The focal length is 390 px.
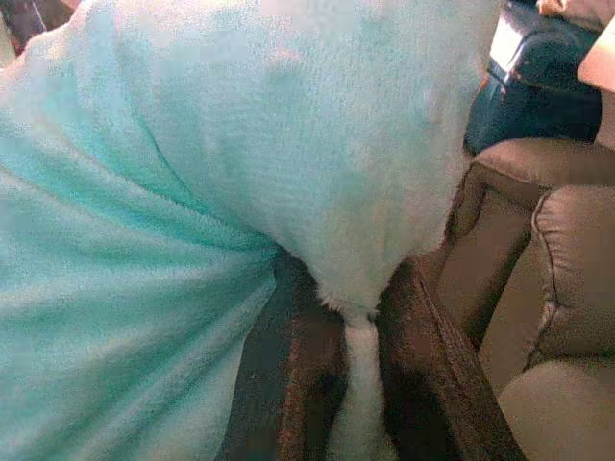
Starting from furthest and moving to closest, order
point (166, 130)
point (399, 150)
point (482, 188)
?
point (482, 188) → point (166, 130) → point (399, 150)

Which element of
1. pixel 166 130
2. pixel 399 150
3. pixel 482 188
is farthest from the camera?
pixel 482 188

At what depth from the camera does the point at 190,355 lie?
8.9cm

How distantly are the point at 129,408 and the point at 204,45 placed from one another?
0.075m

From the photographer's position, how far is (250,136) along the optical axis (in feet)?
0.210

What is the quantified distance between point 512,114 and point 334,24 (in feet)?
3.176

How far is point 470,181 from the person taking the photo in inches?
34.83

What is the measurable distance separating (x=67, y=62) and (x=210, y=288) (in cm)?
7.2

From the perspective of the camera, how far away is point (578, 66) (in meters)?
0.820

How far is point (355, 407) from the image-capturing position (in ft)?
0.220

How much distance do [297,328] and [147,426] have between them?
46mm

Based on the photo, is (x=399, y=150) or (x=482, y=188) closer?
(x=399, y=150)

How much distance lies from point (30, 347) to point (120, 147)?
0.047m

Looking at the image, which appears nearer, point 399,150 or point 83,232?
point 399,150

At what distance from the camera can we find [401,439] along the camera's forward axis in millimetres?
68

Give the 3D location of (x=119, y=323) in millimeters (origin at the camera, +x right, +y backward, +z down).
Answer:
(-41, -85, 20)

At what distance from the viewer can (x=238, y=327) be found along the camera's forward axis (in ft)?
0.303

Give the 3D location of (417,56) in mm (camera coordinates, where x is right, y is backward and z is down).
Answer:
(17, -62, -27)

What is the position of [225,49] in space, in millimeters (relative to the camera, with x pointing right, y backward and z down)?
(-15, -68, -31)

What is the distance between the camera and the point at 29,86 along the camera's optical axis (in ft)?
0.347

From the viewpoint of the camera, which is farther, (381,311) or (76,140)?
(76,140)

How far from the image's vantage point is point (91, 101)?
0.314 feet
